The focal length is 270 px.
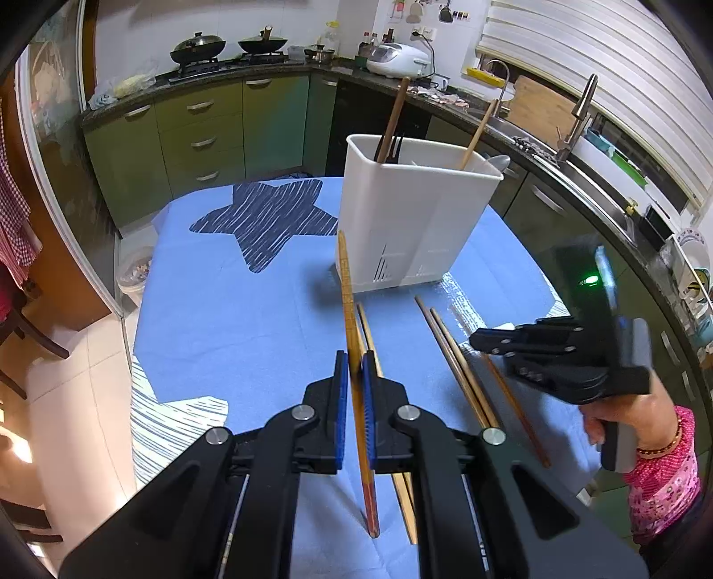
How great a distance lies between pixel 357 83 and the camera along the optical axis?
976 millimetres

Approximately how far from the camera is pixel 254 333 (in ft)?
0.844

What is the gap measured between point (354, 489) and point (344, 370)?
0.149 metres

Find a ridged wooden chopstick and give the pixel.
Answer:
[350,321]

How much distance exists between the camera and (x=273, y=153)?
1512 mm

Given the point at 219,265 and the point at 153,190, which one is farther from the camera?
the point at 153,190

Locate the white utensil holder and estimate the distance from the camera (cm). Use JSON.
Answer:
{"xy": [415, 223], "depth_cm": 23.6}

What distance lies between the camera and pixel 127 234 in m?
1.216

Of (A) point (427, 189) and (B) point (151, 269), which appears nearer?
(A) point (427, 189)

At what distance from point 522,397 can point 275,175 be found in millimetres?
1809

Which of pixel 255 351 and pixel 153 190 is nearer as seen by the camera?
pixel 255 351

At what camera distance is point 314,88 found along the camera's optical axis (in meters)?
1.228

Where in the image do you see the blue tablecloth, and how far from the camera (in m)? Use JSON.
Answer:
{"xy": [250, 330], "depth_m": 0.259}

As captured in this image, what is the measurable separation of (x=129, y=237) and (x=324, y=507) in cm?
176.2

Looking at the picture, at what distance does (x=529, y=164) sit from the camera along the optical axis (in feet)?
2.009

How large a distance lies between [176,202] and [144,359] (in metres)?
0.276

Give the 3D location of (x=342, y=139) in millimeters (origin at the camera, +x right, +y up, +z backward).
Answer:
(-61, 800, -1272)

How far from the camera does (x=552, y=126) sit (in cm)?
80.3

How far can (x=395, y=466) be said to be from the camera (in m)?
0.066

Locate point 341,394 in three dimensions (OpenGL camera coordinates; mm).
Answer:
(-4, -37, -94)
